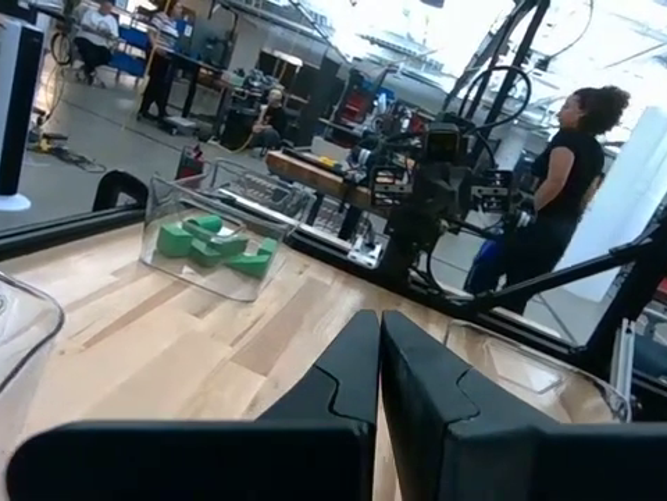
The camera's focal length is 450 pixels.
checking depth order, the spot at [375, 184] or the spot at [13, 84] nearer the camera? spot at [375, 184]
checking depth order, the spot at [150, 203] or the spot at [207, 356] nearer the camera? spot at [207, 356]
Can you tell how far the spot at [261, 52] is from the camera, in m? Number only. 4.84
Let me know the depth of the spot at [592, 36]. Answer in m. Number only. 4.36
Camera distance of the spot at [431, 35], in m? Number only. 4.52
